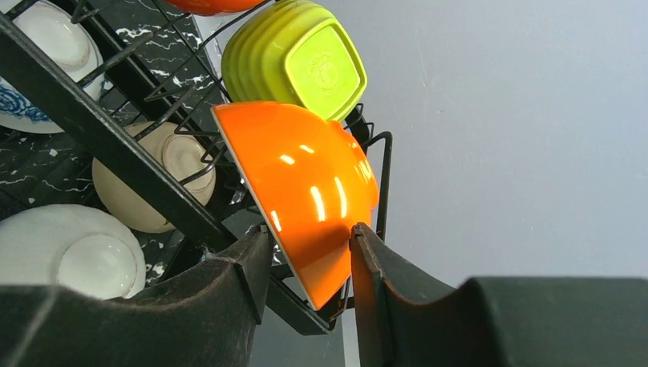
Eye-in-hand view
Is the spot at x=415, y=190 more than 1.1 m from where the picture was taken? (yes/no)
no
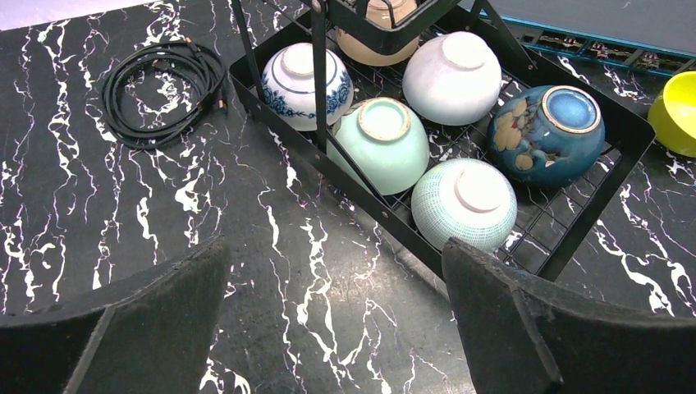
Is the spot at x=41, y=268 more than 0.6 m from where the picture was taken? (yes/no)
no
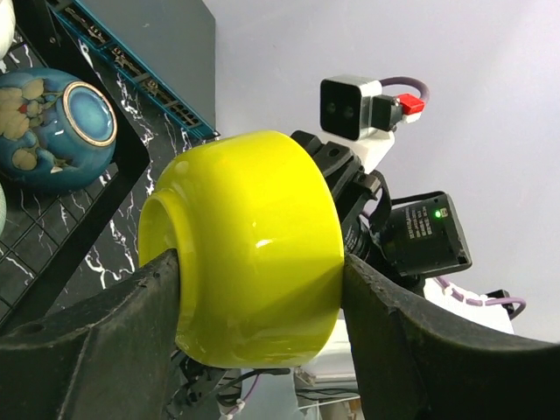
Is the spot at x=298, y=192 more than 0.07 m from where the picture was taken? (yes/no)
yes
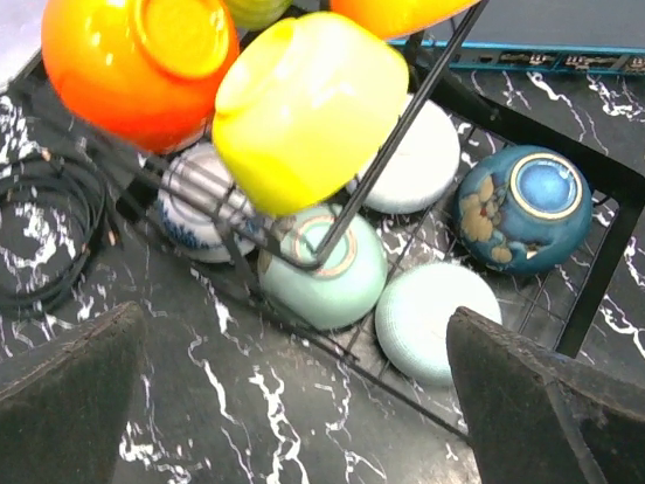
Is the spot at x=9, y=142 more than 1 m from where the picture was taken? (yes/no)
no
